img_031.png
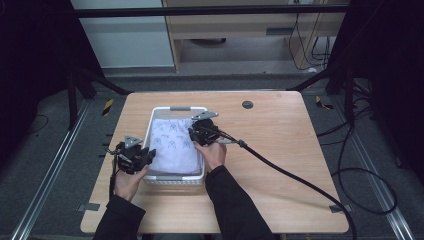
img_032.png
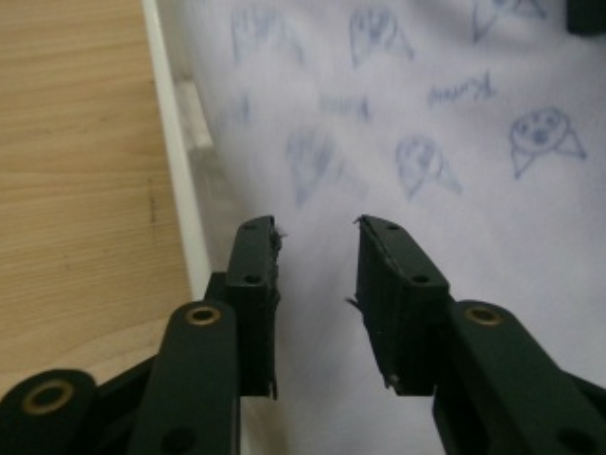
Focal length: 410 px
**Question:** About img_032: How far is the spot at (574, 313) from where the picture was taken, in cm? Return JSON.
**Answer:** {"estimate_cm": 18.3}

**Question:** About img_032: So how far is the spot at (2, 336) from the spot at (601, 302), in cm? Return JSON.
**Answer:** {"estimate_cm": 26.2}

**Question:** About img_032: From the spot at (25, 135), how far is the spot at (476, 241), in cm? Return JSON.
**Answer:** {"estimate_cm": 25.2}

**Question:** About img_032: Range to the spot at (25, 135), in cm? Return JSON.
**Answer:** {"estimate_cm": 23.3}

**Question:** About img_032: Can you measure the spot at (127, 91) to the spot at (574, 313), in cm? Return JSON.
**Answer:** {"estimate_cm": 27.2}

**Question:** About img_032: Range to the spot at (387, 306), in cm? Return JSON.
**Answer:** {"estimate_cm": 8.5}

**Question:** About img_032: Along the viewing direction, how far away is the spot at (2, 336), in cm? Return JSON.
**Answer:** {"estimate_cm": 17.3}

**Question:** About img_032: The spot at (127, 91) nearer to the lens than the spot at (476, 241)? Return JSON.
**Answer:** {"estimate": false}

